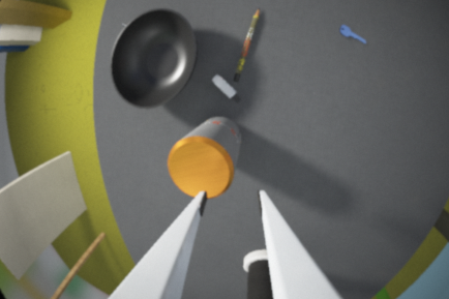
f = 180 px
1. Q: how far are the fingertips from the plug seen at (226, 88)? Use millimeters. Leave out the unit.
159
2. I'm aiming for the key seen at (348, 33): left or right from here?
right
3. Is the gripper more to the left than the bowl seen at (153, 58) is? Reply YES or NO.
NO
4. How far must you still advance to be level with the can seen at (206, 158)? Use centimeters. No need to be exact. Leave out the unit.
3
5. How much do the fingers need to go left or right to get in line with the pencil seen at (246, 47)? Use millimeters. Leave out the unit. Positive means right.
+15
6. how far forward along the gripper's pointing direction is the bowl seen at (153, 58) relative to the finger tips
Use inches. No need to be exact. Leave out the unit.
6
